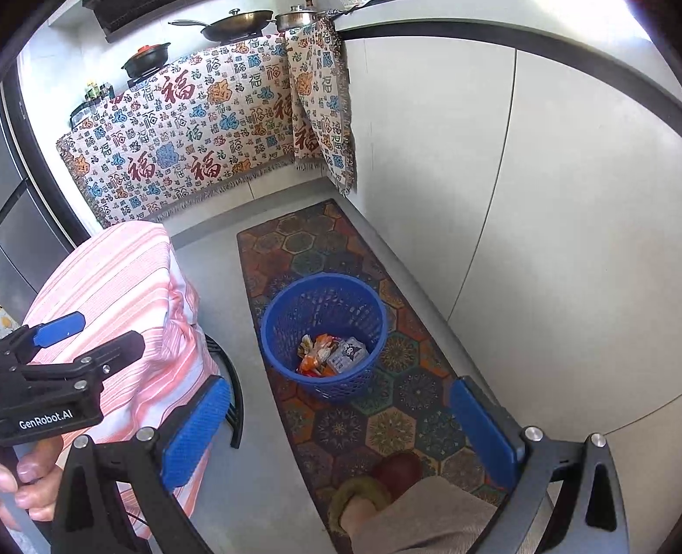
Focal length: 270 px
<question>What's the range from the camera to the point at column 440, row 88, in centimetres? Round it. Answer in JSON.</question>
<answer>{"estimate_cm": 34}</answer>
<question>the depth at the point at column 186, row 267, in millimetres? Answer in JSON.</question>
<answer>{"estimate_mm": 1032}</answer>
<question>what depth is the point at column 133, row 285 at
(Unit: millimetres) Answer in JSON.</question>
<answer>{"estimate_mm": 342}</answer>
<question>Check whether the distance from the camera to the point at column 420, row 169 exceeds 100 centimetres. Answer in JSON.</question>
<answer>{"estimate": false}</answer>
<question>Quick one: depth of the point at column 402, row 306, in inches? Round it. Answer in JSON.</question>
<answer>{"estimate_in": 31}</answer>
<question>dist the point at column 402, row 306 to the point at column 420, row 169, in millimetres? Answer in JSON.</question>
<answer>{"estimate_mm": 425}</answer>
